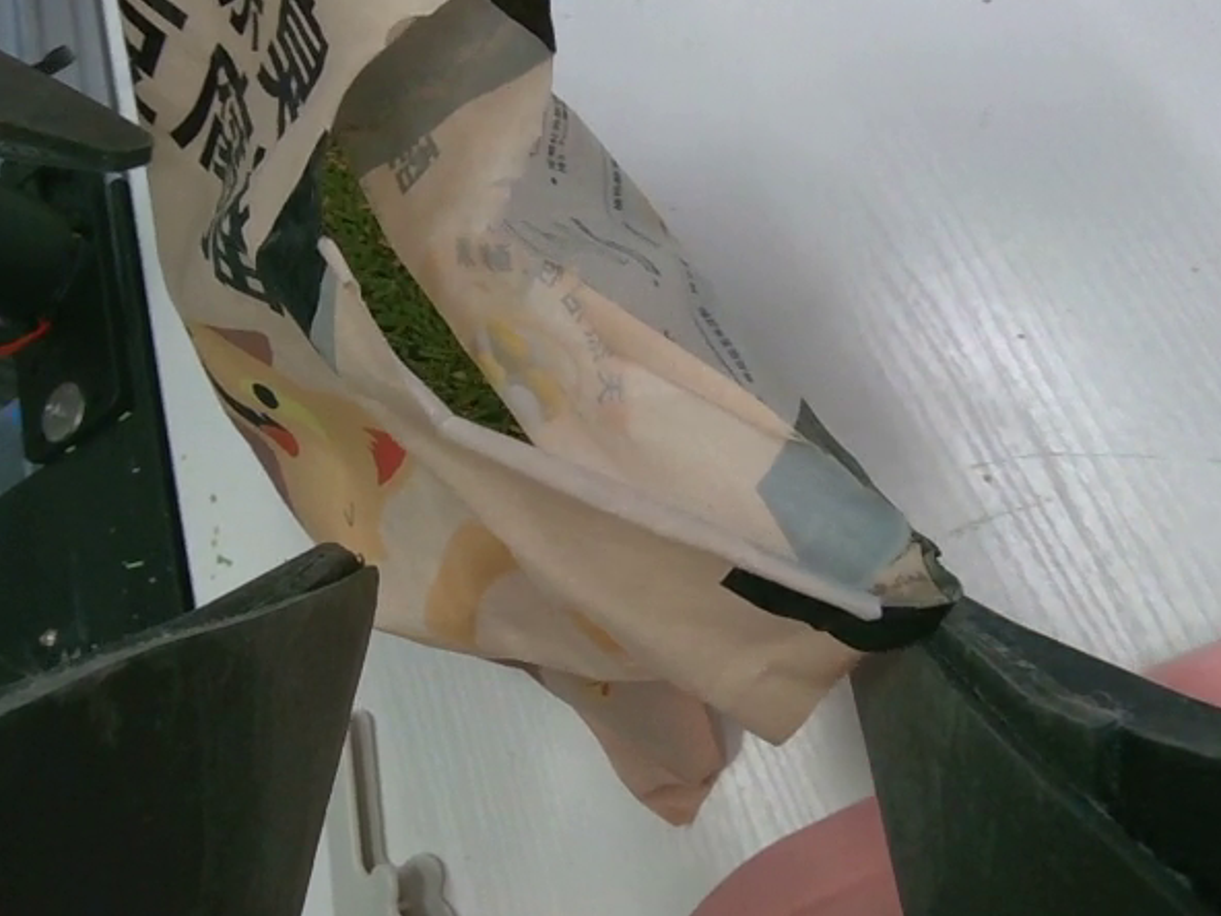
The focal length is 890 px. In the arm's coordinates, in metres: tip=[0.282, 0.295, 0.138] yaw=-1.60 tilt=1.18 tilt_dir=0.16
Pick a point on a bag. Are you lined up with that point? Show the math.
Bag: at (663, 553)
Where the gripper would land if lowered straight down: (601, 571)
Error right in the picture ≈ 0.019 m
Error up in the picture ≈ -0.001 m
Picture right, in the arm's axes = (cos(yaw), sin(yaw)) = (cos(-1.60), sin(-1.60)) = (-0.029, -1.000)
Picture up, in the arm's axes = (-sin(yaw), cos(yaw)) = (1.000, -0.029)
Move = error right × picture right + error up × picture up = 0.019 × (-0.029, -1.000) + (-0.001) × (1.000, -0.029) = (-0.002, -0.019) m
Goal = tip + move = (0.282, 0.295) + (-0.002, -0.019) = (0.280, 0.276) m
Length of the move = √((-0.002)² + (-0.019)²) = 0.019 m
Lined up (within 0.02 m)? 0.019 < 0.02, so yes
